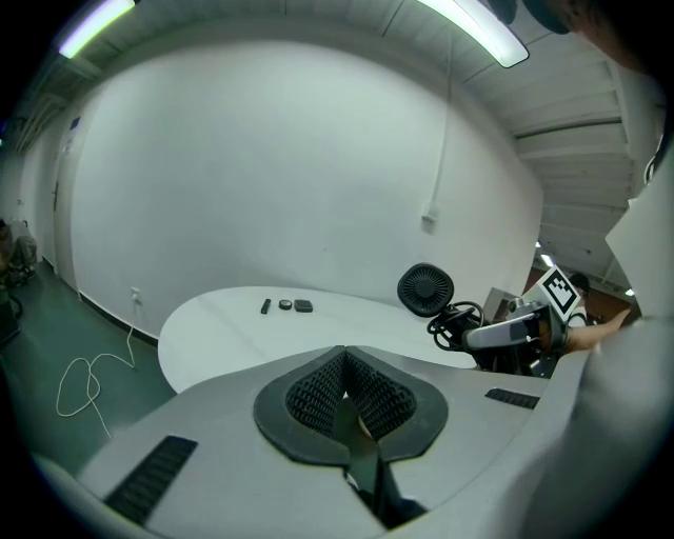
Check the photo: how much farther is the spot at (436, 245) than the spot at (413, 354) (cm)? No need to be exact. Reply in plain English. Answer: Behind the spot at (413, 354), at a greater camera distance, sits the spot at (436, 245), by 41 centimetres.
Give me the depth of the spot at (395, 231). (Unit: cm) No need to be exact. Reply in plain English. Answer: The z-distance from the camera to the spot at (395, 231) is 83 centimetres.
Checking: how far is the spot at (251, 305) from my camera right now (cm)? No need to be exact. Reply in plain English. Answer: Seen from the camera, the spot at (251, 305) lies at a depth of 52 centimetres.
Estimate how far from the lens the spot at (368, 259) is. (Unit: cm) No need to be exact. Reply in plain English. Answer: The depth at the spot at (368, 259) is 84 centimetres.
Check whether the spot at (377, 164) lies at a greater depth than the spot at (282, 340). Reply YES or NO. Answer: YES
